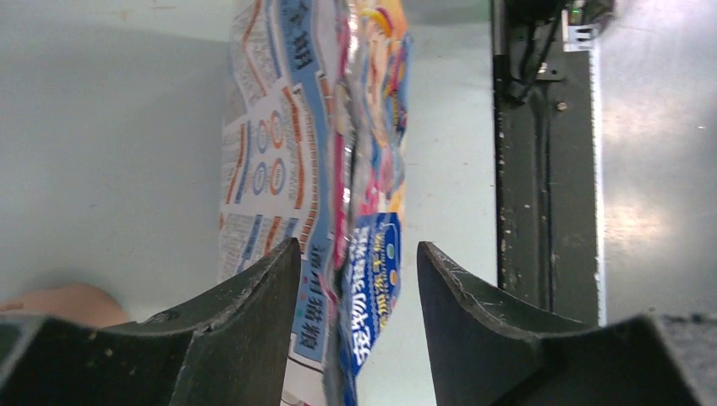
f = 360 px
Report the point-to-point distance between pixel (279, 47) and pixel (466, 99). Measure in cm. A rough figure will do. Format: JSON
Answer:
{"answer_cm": 29}
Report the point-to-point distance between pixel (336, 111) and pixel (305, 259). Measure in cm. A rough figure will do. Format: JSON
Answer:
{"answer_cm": 7}
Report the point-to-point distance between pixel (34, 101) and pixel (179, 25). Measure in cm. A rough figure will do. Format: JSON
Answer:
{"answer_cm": 18}
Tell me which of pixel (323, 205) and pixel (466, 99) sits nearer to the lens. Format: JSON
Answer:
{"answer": "pixel (323, 205)"}
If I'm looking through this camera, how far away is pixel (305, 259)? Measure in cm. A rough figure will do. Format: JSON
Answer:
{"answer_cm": 18}
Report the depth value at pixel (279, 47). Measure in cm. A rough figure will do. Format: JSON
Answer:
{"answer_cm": 21}
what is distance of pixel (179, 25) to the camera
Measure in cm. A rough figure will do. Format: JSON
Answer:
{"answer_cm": 42}
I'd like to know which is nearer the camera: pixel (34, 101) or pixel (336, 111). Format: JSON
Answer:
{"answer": "pixel (336, 111)"}
